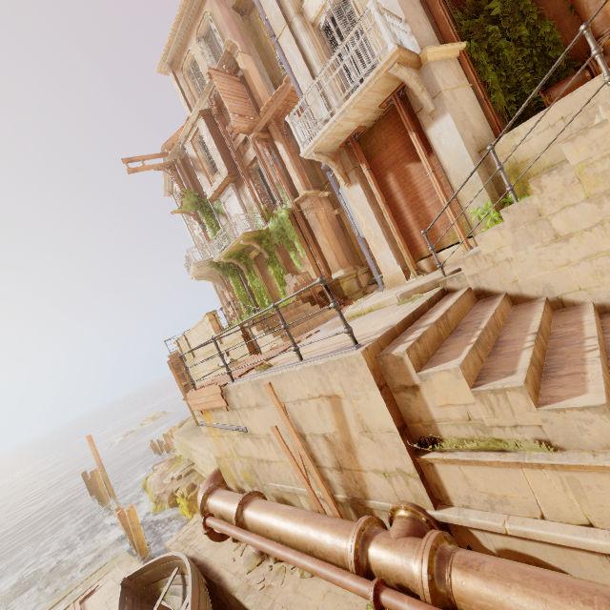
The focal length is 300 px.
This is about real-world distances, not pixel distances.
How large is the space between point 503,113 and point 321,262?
9552 mm

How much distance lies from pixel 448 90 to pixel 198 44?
16.5 m

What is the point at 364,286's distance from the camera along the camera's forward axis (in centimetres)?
1534

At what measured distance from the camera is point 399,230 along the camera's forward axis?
29.0 ft

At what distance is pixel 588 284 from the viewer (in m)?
4.44

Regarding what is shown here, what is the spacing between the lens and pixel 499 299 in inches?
190

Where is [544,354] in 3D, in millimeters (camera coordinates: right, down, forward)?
(2783, 570, 3541)

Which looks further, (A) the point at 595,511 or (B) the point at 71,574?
(B) the point at 71,574

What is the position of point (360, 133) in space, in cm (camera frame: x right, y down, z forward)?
(157, -482, 859)

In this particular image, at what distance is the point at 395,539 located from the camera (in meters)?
3.44

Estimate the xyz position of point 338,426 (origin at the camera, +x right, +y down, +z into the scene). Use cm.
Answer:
(46, 166, 416)

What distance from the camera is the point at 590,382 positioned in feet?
8.96

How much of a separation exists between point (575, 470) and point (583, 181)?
3793mm

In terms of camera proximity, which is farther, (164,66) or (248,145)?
(164,66)

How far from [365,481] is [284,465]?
5.73 feet

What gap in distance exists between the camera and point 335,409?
4.10m

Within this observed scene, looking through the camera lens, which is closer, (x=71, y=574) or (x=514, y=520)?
(x=514, y=520)

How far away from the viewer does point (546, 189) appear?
14.5 ft

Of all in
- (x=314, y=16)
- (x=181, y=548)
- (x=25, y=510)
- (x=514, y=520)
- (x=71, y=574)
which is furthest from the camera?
(x=25, y=510)

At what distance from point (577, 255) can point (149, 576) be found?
11717 mm

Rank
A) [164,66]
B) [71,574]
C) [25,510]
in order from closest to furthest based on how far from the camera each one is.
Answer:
[71,574], [164,66], [25,510]

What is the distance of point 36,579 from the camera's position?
16828mm

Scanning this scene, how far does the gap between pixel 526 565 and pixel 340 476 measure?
2288 millimetres
